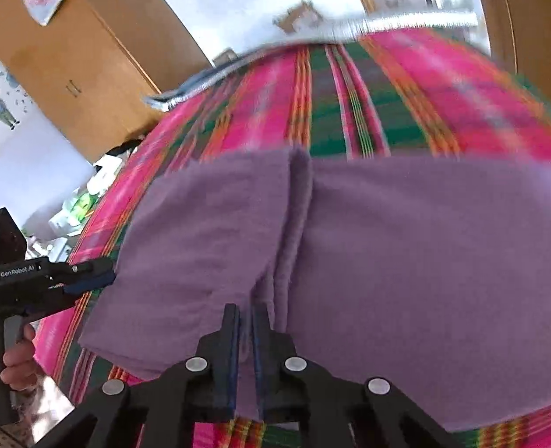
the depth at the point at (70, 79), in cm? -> Approximately 89.2 centimeters.
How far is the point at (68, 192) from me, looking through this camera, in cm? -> Approximately 126.1 centimeters.
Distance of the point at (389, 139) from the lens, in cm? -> Approximately 21.7 centimeters.
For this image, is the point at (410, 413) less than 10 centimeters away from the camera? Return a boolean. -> True
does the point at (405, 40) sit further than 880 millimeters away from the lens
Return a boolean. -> False
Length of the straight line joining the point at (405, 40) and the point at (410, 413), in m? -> Approximately 0.542 meters.
